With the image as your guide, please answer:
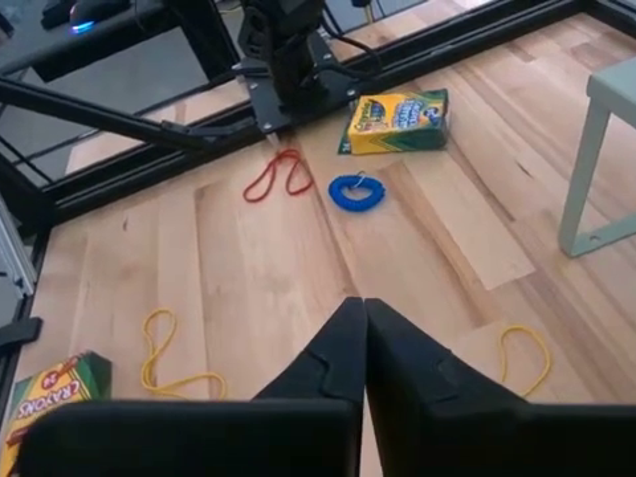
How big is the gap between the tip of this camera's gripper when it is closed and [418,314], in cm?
23.6

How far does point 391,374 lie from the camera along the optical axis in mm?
74

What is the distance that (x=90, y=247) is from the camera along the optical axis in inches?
20.03

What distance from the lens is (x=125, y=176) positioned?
1.805 feet

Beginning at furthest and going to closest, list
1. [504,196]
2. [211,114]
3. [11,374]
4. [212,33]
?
[212,33]
[211,114]
[11,374]
[504,196]

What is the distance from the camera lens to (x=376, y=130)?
1.483ft

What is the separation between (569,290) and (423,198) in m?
0.15

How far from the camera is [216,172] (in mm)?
531

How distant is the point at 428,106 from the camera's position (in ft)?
1.49

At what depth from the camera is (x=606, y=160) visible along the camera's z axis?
37.0 centimetres

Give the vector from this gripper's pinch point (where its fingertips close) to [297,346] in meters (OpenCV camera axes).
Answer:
(-0.030, 0.068, 0.237)

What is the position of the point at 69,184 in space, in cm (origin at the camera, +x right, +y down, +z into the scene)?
(-33.0, -7.1, 57.5)

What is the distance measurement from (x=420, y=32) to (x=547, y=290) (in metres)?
0.40

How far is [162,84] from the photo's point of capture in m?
2.71

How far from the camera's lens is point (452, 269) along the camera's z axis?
1.141 ft

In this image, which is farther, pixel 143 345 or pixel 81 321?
pixel 81 321

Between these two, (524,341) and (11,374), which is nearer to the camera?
(524,341)

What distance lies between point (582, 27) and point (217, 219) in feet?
1.61

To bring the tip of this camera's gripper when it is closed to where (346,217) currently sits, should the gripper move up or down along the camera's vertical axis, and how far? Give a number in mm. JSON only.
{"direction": "up", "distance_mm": 39}

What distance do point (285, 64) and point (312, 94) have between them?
5.0 centimetres

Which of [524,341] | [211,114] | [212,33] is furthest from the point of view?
[212,33]

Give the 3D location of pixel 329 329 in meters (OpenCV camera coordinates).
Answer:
(0.002, 0.018, 0.084)

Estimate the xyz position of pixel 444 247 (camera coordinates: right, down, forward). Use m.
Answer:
(0.109, 0.007, 0.364)

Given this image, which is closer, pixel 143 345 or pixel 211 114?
pixel 143 345

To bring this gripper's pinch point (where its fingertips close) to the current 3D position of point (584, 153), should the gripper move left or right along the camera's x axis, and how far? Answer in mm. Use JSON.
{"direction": "right", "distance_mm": 148}

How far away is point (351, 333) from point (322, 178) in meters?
0.39

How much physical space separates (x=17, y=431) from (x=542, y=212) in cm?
46.2
